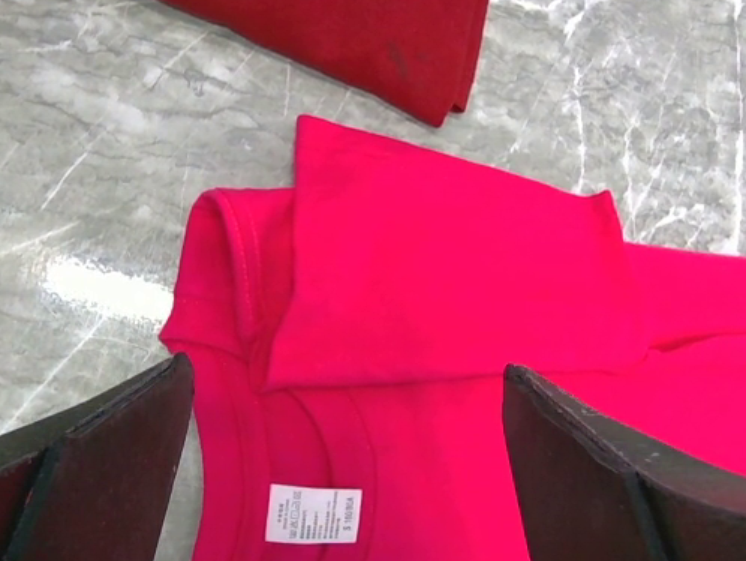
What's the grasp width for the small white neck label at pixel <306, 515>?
about 0.9 in
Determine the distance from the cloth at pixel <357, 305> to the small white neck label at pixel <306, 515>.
about 3.8 in
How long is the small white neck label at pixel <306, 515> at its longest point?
about 1.6 in
